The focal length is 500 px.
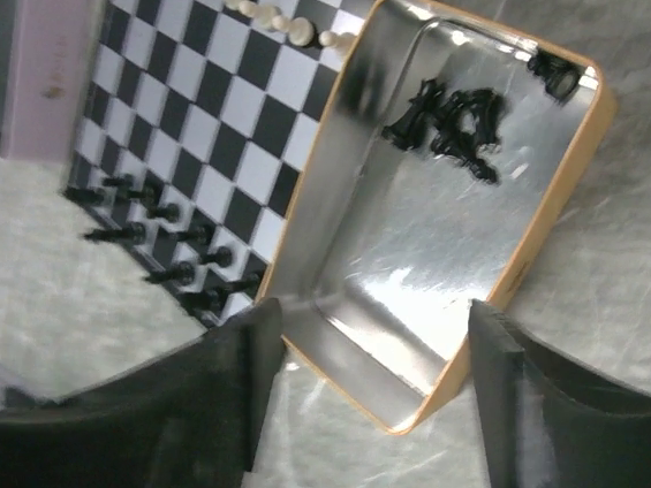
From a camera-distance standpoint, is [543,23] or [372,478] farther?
[372,478]

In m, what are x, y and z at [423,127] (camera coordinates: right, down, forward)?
(0.055, -0.065, 0.273)

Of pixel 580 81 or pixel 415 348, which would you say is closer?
pixel 580 81

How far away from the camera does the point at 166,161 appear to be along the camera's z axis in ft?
1.292

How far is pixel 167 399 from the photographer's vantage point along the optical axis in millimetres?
85

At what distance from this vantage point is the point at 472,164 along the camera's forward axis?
0.252 m

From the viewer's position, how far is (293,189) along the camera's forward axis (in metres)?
0.318

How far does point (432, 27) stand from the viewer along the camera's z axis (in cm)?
26.5

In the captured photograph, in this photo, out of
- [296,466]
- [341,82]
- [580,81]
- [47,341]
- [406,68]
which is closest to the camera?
[580,81]

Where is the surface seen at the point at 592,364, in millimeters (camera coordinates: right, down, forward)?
(130, 59, 227)

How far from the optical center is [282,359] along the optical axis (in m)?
0.356

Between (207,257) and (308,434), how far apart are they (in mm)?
140

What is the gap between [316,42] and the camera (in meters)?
0.299

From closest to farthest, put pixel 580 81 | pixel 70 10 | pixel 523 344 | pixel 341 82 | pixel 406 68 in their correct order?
pixel 523 344
pixel 580 81
pixel 341 82
pixel 406 68
pixel 70 10

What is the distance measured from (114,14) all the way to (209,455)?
41.9 cm

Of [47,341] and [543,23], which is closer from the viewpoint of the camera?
[543,23]

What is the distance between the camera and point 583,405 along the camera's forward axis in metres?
0.063

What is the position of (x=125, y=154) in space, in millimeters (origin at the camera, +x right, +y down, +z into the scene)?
(-159, -72, 426)

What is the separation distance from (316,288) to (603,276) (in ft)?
0.568

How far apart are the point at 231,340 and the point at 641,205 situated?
193 millimetres

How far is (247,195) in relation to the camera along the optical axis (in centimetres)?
34.3

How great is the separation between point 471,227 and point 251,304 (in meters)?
0.163

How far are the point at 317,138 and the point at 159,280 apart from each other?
177 mm
